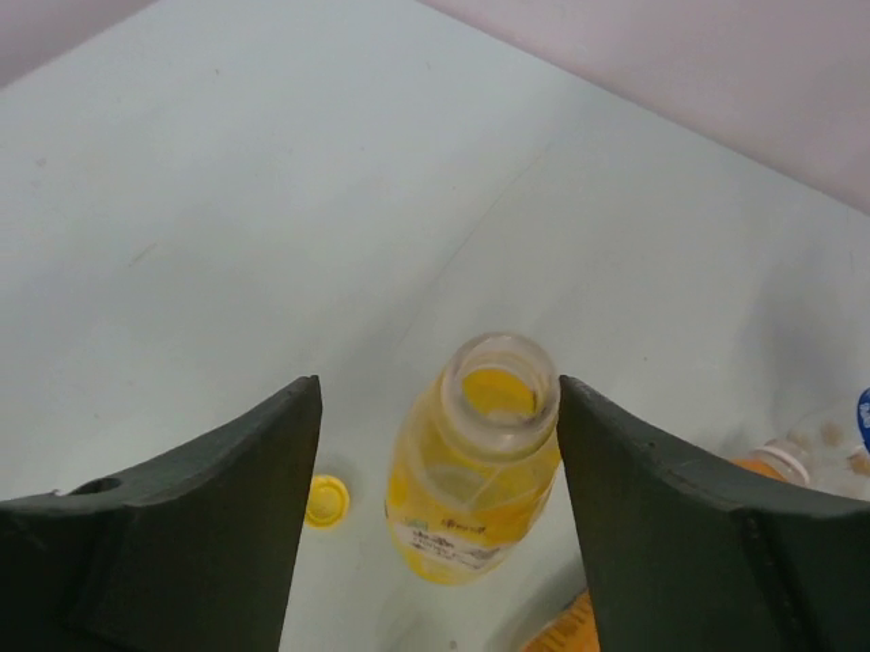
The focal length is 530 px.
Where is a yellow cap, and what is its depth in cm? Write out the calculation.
Pixel: (324, 500)
Edge pixels: (323, 528), (333, 478)
Span in pixels = √((333 − 323)² + (528 − 478)²) = 51 px
True span ≈ 2.9 cm
Depth = focal length × true span ÷ span in pixels = 530 × 2.9 ÷ 51 = 30.1 cm
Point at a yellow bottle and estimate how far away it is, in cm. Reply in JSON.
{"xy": [475, 476], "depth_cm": 13.4}
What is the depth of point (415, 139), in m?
0.460
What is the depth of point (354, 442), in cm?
33.3
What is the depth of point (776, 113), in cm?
42.8
